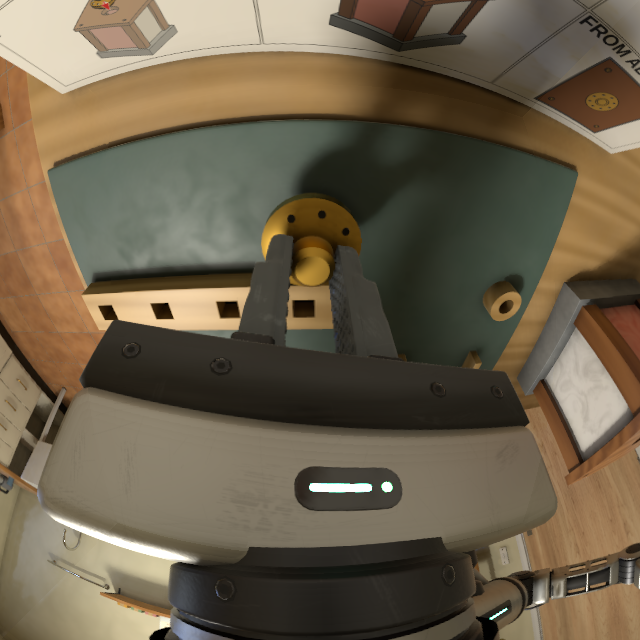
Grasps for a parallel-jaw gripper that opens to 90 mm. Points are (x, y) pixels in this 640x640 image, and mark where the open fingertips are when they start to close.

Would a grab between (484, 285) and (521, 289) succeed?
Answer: Yes

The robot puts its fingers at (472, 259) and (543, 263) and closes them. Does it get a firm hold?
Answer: No

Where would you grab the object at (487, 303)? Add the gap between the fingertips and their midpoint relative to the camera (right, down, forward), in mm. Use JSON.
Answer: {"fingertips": [[476, 315], [522, 278]], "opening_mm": 54, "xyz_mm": [157, -20, 229]}

